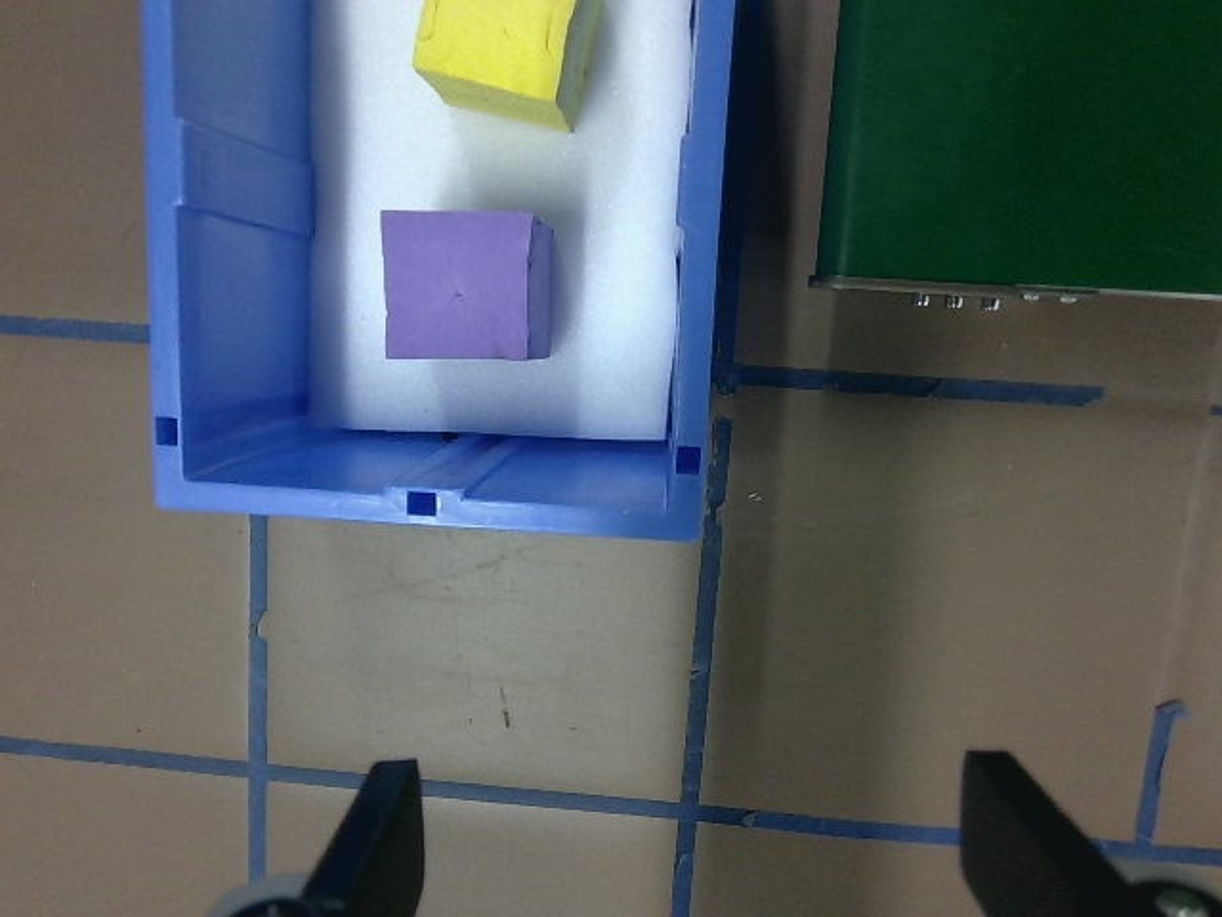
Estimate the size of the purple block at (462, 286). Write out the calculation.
Real size ≈ 7.0 cm
Endpoints: (386, 286), (550, 286)
Apparent size = 550 - 386 = 164 px
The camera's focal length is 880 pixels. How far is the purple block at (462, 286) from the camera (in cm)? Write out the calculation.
Distance from the camera = focal length · real size / apparent size = 880 · 7.0 / 164 = 37.6 cm
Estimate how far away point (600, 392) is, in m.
0.41
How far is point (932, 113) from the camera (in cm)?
34.8
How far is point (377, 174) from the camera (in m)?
0.41
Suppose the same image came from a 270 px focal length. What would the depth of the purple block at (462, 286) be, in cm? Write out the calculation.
Distance from the camera = focal length · real size / apparent size = 270 · 7.0 / 164 = 11.5 cm
